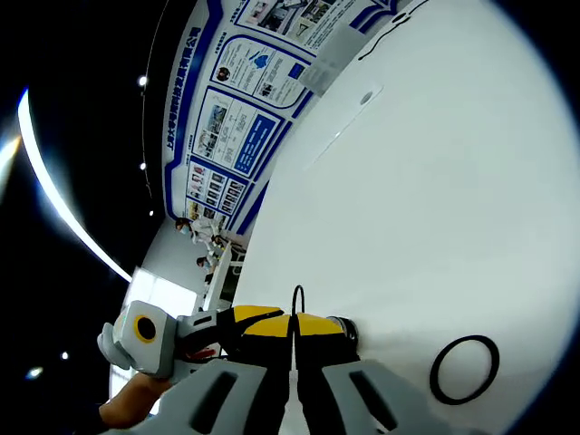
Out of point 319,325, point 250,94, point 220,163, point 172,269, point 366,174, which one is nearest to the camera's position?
point 319,325

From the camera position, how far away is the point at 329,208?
292mm

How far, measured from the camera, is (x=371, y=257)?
0.172m

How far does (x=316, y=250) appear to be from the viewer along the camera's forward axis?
0.902ft

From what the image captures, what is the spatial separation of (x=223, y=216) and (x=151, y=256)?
201.9 cm

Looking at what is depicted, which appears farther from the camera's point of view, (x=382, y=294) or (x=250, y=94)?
(x=250, y=94)

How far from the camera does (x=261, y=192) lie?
309.9 centimetres

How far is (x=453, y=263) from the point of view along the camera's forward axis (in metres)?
0.093

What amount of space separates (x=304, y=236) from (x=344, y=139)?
20.9 centimetres

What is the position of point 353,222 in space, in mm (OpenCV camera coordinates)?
(72, -2, 221)

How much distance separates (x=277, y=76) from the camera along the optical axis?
1.589 m

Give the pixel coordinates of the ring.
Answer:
(298,295)

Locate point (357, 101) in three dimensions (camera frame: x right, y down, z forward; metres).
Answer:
(0.149, -0.288, 0.362)

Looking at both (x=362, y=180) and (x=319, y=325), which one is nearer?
(x=319, y=325)

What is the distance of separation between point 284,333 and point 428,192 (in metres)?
0.154

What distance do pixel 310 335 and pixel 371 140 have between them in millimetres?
274

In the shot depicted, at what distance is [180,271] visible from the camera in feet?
11.862

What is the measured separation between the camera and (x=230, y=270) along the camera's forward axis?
202.1cm
